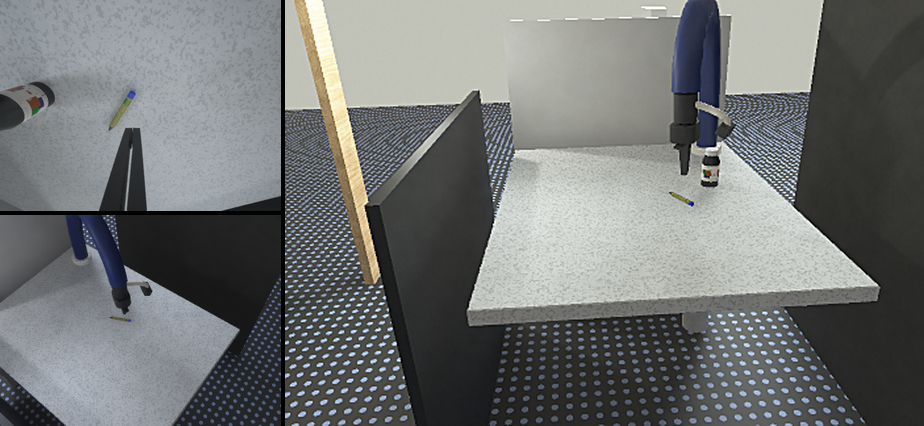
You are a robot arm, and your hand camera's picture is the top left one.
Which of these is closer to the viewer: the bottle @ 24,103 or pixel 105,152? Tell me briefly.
Of the bottle @ 24,103 and pixel 105,152, the lower depth value goes to the bottle @ 24,103.
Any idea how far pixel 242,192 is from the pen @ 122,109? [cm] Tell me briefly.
Between pixel 242,192 and the pen @ 122,109, the distance is 37.9 centimeters.
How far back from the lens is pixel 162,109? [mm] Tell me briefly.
The range from the camera to pixel 162,109 is 195 millimeters.
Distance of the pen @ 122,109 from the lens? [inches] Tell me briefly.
In camera coordinates, the pen @ 122,109 has a depth of 7.3 inches.
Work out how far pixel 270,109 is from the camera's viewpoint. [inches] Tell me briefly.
The range from the camera to pixel 270,109 is 7.5 inches.
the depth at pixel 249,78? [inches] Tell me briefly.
Pixel 249,78 lies at roughly 6.7 inches from the camera.
